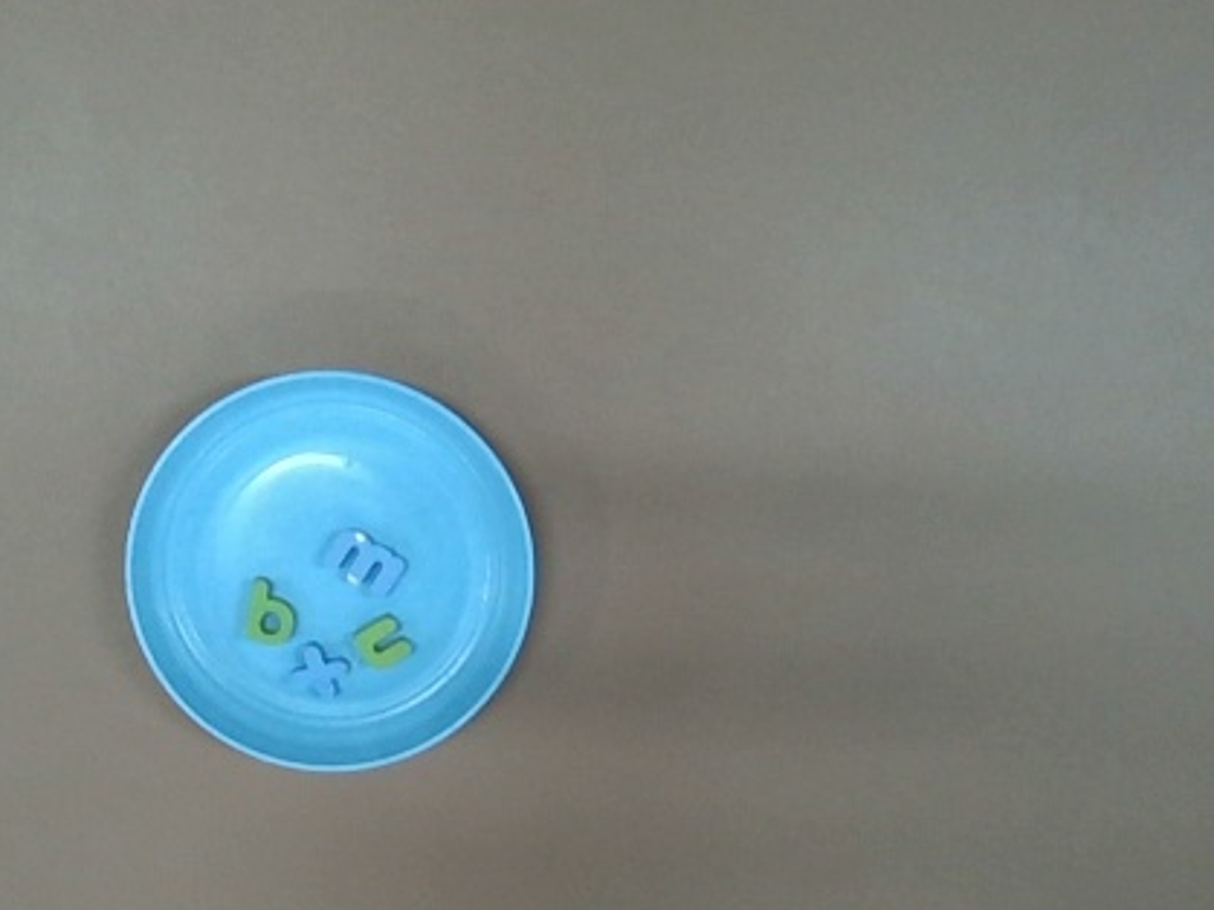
<question>Would the blue plate make it through a 0.3 m-wide passage? (Y/N)</question>
<answer>Y</answer>
